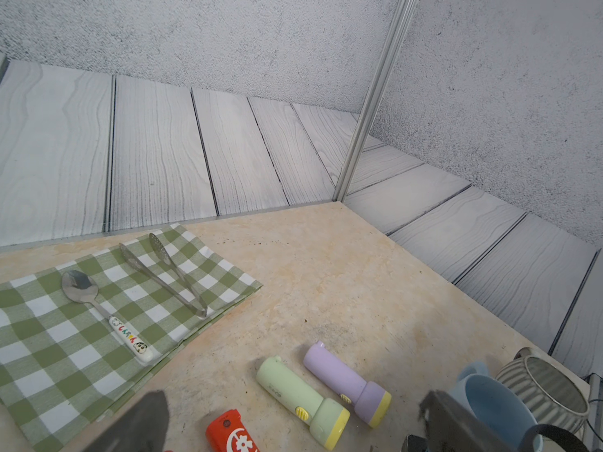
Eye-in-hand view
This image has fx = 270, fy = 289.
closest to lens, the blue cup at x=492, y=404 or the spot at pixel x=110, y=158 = blue cup at x=492, y=404
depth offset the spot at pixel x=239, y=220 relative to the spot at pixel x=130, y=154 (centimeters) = 17
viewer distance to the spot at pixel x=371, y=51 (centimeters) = 75
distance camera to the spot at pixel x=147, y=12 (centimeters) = 42
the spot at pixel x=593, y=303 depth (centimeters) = 57
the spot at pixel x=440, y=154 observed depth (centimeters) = 74
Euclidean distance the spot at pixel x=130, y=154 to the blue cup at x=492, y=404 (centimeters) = 65
